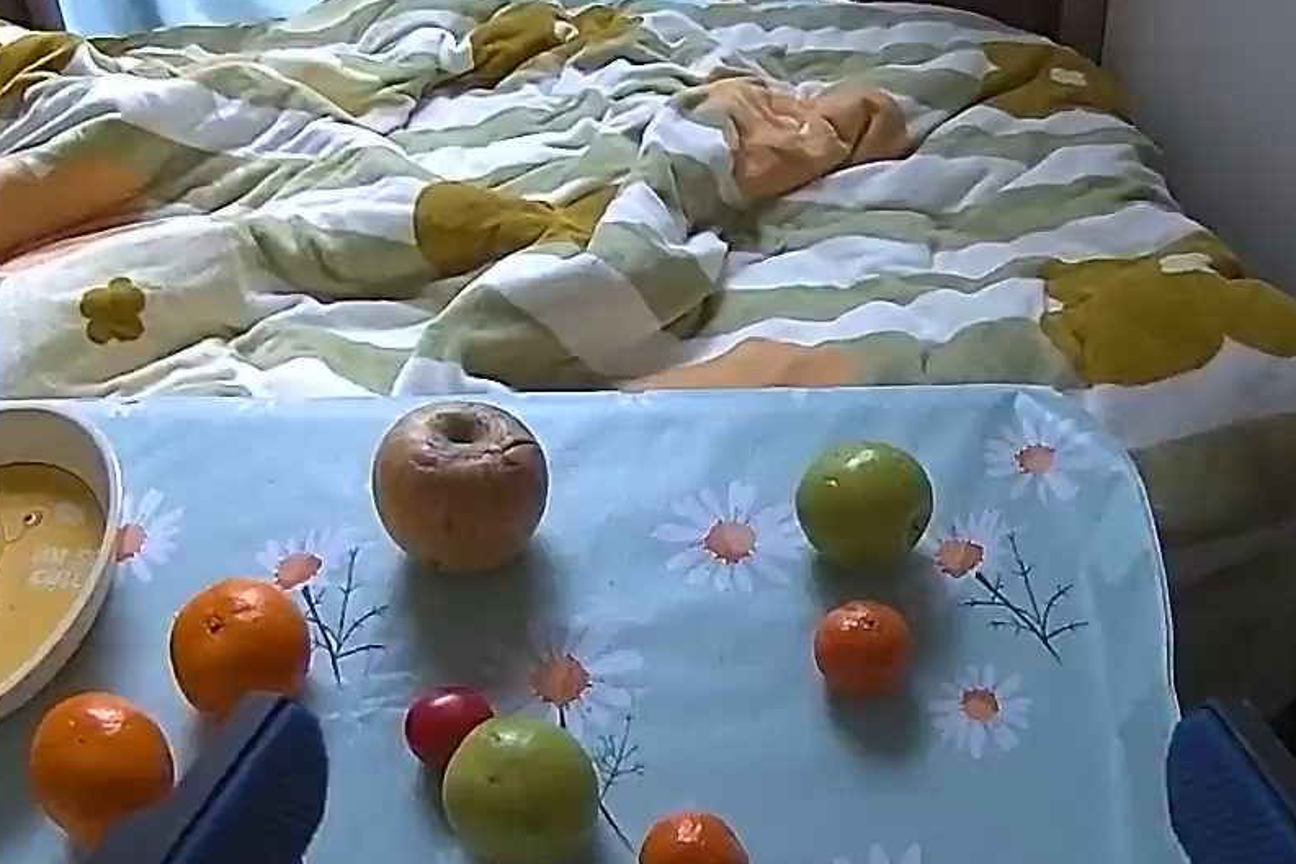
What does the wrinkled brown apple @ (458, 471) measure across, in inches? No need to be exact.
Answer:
Probably around 3 in.
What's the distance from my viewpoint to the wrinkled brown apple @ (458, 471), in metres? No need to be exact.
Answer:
Estimated at 0.38 m.
